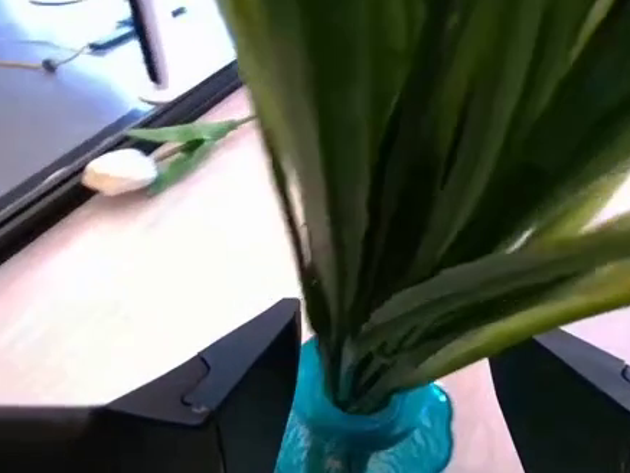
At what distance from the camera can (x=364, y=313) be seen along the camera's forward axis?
0.084 meters

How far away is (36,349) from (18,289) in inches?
2.08

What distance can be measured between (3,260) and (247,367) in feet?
1.037

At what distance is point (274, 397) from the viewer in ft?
0.277

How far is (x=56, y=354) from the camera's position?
27.1 cm

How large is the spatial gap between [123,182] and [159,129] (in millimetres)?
75

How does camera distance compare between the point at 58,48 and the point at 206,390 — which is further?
the point at 58,48

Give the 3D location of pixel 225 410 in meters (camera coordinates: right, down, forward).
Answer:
(-0.011, 0.022, 0.061)

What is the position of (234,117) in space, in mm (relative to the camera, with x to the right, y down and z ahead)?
(-76, -113, 453)

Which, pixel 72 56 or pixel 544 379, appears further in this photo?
pixel 72 56

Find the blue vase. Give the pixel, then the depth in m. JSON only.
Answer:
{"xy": [364, 424], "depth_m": 0.100}

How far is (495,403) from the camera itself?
0.246m

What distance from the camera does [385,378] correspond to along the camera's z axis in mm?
91

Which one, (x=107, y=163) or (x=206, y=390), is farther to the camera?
(x=107, y=163)

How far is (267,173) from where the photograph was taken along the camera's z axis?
1.288ft

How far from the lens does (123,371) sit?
0.864ft

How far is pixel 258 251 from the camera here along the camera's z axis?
0.329 m
